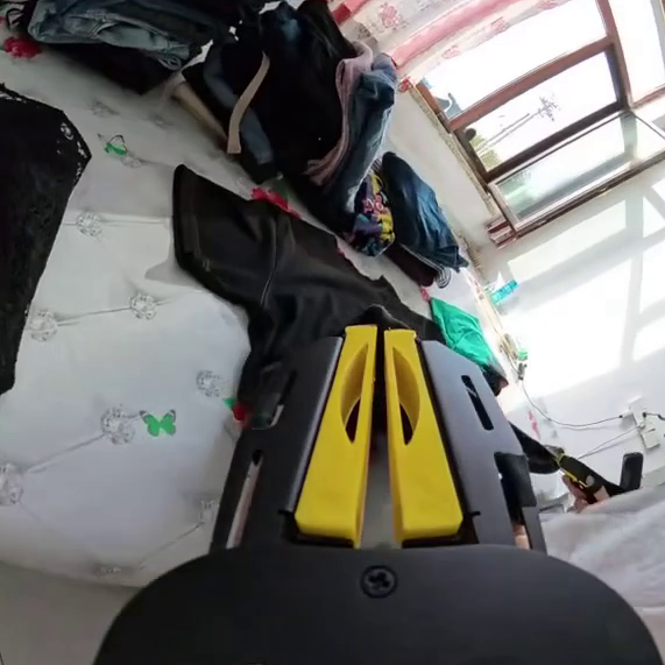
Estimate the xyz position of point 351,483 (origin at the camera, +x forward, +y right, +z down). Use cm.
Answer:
(6.9, 0.3, 3.4)

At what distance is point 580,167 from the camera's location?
2.089 metres

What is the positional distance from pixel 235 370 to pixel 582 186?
10.253 ft

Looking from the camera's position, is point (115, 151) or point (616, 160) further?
point (616, 160)

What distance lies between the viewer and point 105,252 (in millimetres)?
359

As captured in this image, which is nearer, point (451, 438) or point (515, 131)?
point (451, 438)

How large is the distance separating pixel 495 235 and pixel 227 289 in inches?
105.41

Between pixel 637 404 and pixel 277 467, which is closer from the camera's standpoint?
pixel 277 467

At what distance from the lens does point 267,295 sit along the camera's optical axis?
537 mm

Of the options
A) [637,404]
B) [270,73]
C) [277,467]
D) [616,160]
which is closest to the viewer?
[277,467]

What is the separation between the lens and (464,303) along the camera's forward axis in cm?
167.8

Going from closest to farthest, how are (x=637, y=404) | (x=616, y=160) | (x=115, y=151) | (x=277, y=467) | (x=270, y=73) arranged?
(x=277, y=467) → (x=115, y=151) → (x=270, y=73) → (x=637, y=404) → (x=616, y=160)

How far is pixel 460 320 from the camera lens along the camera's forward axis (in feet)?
3.821

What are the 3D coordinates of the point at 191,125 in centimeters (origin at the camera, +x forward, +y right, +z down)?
(58.6, -31.3, -42.9)

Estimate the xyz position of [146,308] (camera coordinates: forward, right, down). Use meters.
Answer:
(0.379, -0.235, -0.029)

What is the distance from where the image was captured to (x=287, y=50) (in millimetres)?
476

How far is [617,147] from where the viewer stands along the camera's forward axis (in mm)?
1849

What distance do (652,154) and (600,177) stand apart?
1.855 feet

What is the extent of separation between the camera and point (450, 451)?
0.073 m

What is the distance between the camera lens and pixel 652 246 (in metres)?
1.610

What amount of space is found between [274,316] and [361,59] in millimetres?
514

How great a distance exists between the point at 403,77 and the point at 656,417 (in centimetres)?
263.6

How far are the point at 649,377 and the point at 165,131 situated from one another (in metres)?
2.702
